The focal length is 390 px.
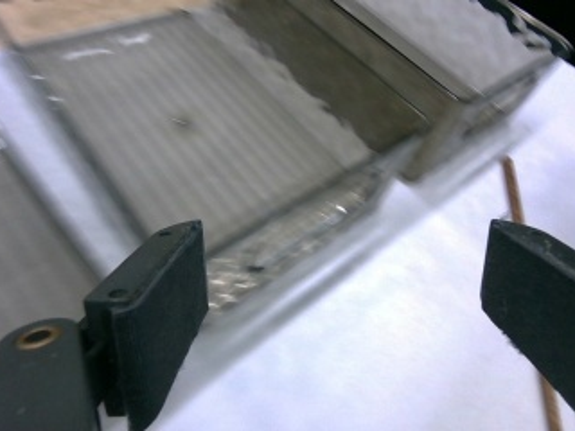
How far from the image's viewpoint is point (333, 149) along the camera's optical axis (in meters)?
0.281

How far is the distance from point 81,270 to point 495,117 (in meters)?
0.296

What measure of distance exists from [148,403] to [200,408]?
0.125m

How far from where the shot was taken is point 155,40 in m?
0.327

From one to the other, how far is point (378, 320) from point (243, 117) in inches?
6.81

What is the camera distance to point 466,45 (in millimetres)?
344

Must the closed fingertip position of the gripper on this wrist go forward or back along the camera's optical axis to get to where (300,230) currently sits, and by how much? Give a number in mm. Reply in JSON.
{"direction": "forward", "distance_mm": 77}

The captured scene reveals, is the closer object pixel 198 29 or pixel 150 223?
pixel 150 223

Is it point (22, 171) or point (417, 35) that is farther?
point (417, 35)

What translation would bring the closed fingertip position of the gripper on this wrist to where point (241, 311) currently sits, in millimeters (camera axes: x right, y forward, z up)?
(-41, 97, -44)

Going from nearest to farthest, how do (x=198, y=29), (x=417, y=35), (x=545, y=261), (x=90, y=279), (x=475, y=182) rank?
1. (x=545, y=261)
2. (x=90, y=279)
3. (x=475, y=182)
4. (x=198, y=29)
5. (x=417, y=35)

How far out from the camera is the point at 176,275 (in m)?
0.082

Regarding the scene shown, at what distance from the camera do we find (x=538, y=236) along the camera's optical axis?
0.082 m

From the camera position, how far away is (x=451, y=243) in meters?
0.255

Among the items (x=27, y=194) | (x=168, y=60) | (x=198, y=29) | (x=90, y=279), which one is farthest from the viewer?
(x=198, y=29)

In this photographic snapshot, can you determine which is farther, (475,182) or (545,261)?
(475,182)

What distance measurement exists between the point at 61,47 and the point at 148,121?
10.0cm

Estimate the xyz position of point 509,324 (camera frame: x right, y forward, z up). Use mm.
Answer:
(51, 85, -25)

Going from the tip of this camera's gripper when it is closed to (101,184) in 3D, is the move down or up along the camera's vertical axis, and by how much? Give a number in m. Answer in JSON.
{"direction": "up", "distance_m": 0.026}

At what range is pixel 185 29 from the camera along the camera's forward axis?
0.342 metres

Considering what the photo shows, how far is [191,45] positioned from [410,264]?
25.0 centimetres

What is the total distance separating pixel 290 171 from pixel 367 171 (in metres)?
0.092

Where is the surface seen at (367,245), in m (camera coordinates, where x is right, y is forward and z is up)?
(0.051, 0.244, -0.019)

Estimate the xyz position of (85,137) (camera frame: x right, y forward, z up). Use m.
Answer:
(-0.129, 0.259, 0.050)

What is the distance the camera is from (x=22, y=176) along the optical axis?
0.767 feet

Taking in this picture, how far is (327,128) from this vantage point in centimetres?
27.6

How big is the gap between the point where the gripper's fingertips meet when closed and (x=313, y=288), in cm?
11.6
